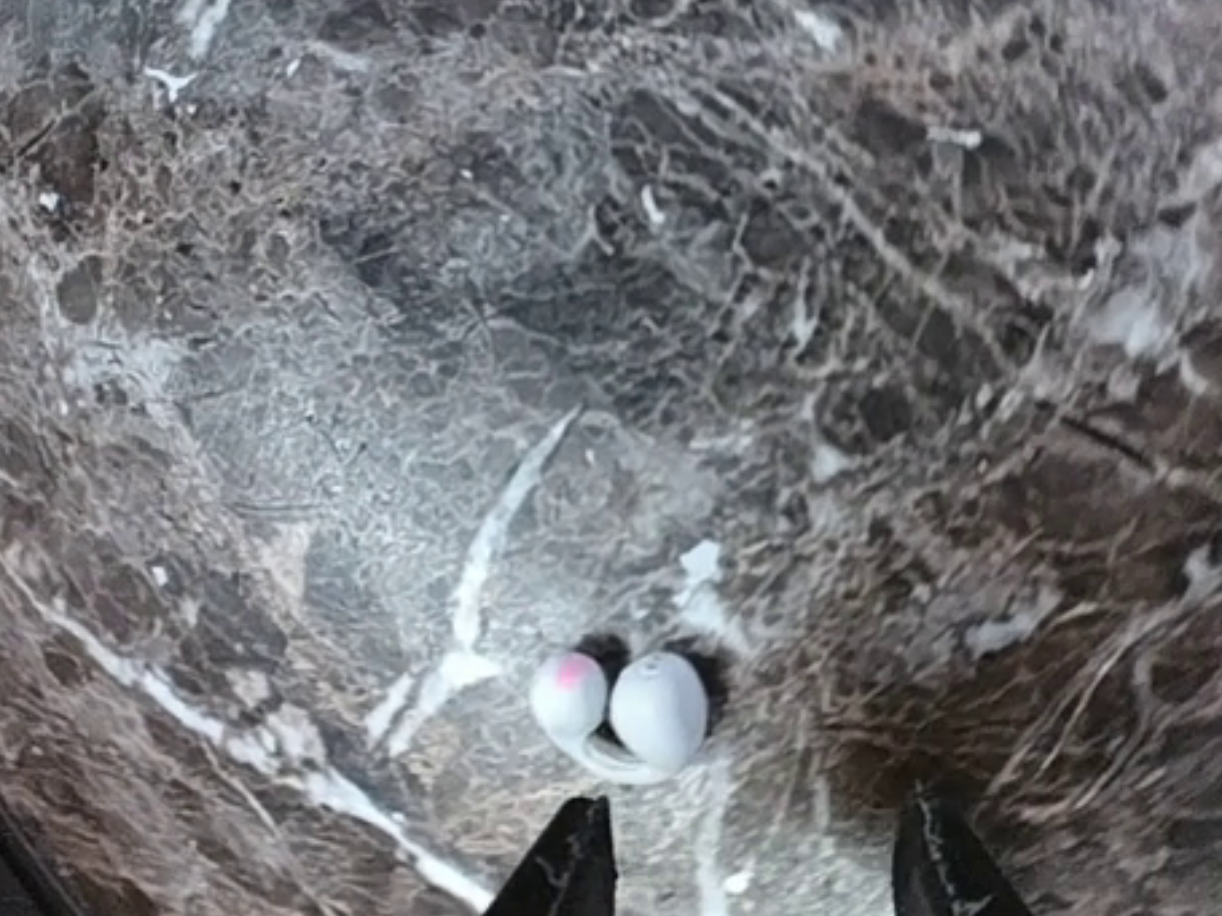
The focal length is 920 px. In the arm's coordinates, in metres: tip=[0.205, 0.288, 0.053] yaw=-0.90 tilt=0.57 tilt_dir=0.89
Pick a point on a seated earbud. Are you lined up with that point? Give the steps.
Seated earbud: pixel (659, 705)
Spot straight below the gripper: (793, 734)
Error right in the picture ≈ -0.019 m
Error up in the picture ≈ 0.007 m
Picture right, in the arm's axes = (cos(yaw), sin(yaw)) = (cos(-0.90), sin(-0.90)) = (0.622, -0.783)
Picture up, in the arm's axes = (-sin(yaw), cos(yaw)) = (0.783, 0.622)
Move = error right × picture right + error up × picture up = -0.019 × (0.622, -0.783) + 0.007 × (0.783, 0.622) = (-0.006, 0.019) m
Target = tip + move = (0.205, 0.288) + (-0.006, 0.019) = (0.199, 0.307) m
Distance to move = √((-0.006)² + 0.019²) = 0.01992 m
Lined up (within 0.02 m)? 0.01992 < 0.02, so yes
